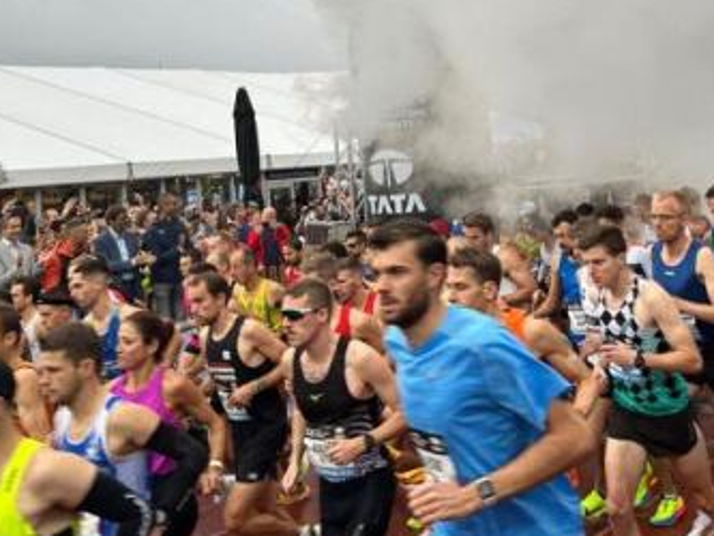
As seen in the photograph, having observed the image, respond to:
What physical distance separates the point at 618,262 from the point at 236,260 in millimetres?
2994

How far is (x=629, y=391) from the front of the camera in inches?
189

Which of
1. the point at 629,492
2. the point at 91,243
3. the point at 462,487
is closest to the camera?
the point at 462,487

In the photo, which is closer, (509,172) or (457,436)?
(457,436)

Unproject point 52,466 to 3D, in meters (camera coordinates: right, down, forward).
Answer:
(-0.77, 0.50, 2.81)

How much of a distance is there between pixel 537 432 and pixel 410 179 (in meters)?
10.6

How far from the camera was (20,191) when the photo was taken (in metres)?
19.4

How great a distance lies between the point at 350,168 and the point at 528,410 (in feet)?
36.3

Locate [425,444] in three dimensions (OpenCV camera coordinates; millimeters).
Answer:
(194, 497, 3060)

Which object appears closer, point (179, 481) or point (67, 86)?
point (179, 481)

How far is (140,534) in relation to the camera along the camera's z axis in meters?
3.01

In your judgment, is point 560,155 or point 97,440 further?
point 560,155

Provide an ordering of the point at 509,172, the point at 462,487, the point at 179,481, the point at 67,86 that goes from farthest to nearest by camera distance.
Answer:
the point at 67,86 > the point at 509,172 > the point at 179,481 > the point at 462,487

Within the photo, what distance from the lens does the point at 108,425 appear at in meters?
3.68

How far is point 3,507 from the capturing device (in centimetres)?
279

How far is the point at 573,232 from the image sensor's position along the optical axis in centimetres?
735

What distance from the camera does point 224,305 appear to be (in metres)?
5.59

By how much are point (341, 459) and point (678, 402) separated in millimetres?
1602

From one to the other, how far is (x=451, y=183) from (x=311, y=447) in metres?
9.16

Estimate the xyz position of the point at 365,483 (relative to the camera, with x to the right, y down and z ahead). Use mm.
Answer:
(36, 857, 4351)

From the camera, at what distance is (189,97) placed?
2705 cm

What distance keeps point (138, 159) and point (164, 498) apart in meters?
17.5

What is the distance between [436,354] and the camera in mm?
2844
